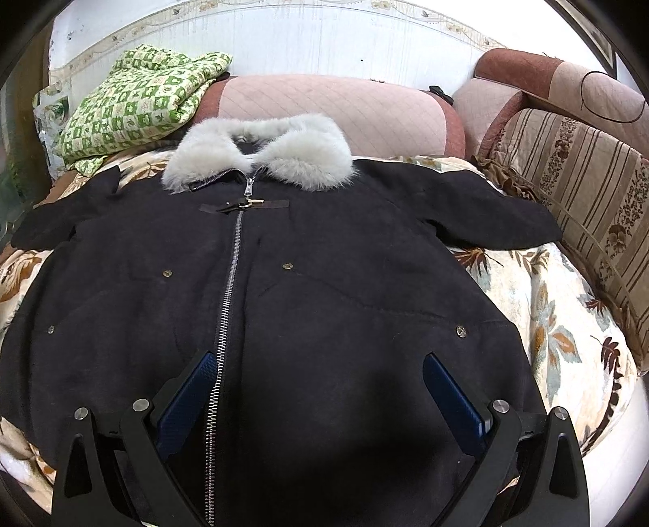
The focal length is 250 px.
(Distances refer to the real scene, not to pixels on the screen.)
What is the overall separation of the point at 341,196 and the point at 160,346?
11.69 inches

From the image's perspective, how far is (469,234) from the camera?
0.30 meters

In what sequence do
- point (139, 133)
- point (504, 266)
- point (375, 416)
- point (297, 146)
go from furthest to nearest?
point (139, 133) → point (297, 146) → point (504, 266) → point (375, 416)

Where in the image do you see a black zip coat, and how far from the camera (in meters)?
(324, 283), 0.203 meters

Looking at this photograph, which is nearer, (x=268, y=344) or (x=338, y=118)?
(x=268, y=344)

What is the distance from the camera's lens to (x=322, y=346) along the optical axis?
0.15 meters

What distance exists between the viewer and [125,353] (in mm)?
130

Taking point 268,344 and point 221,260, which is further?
point 221,260

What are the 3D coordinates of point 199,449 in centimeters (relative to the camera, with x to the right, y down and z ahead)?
(-7.2, 10.0, 10.9)

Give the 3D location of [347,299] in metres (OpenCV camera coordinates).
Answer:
(0.020, 0.015, 0.188)

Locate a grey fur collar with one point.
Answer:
[259,149]

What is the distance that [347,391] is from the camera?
0.13 meters

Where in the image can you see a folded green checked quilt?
[137, 109]

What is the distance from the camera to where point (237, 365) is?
158mm

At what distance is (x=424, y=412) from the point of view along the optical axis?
0.12 meters

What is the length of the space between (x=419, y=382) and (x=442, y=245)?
18.9 centimetres

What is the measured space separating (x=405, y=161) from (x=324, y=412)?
0.62 m

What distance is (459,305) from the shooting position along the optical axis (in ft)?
0.58

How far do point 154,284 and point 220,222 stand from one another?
0.13 meters

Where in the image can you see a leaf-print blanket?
[547,320]

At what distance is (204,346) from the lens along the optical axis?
0.16 meters
